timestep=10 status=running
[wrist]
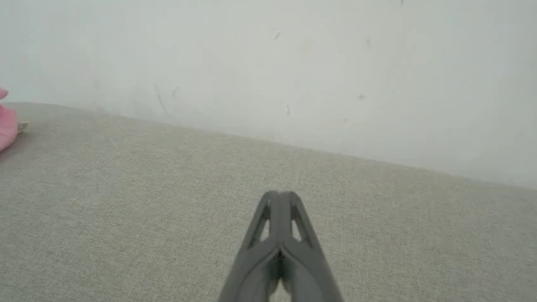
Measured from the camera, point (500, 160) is 516 mm away.
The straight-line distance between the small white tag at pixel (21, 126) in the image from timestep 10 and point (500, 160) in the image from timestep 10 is 743 mm.
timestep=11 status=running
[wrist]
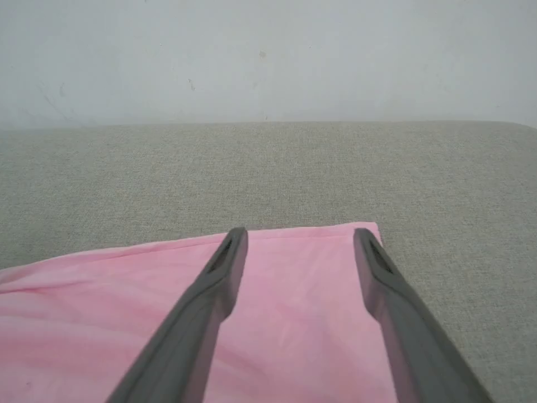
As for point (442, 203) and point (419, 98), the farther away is point (419, 98).
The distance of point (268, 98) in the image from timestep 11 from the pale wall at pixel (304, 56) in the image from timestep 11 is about 95 mm.
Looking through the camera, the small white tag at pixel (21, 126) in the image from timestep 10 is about 440 mm away.
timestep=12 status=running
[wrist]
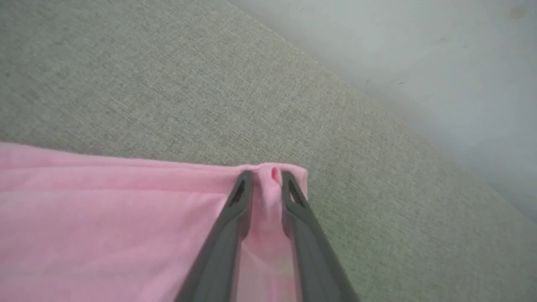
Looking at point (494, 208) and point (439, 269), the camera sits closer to point (439, 269).
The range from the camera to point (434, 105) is 237 mm.
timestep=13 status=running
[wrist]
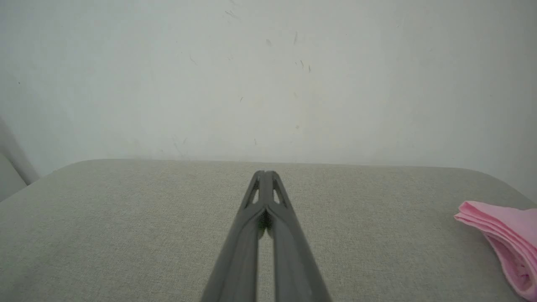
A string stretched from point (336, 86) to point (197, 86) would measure 360 mm.
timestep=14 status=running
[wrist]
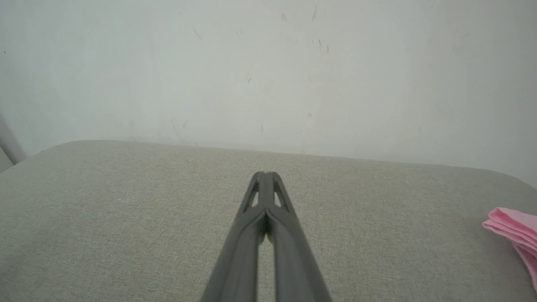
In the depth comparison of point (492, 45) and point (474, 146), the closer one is point (492, 45).
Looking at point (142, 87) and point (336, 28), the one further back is point (142, 87).
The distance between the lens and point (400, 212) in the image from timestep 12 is 133 mm.
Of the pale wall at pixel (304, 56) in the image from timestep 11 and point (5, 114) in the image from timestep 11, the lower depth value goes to the pale wall at pixel (304, 56) in the image from timestep 11.
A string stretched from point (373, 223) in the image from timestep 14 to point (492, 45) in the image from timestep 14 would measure 440 mm.
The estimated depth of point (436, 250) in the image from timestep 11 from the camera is 211 mm.
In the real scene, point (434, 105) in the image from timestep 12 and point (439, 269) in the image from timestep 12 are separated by 191 mm, point to point.
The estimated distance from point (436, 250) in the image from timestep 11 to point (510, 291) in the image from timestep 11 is 57 mm.
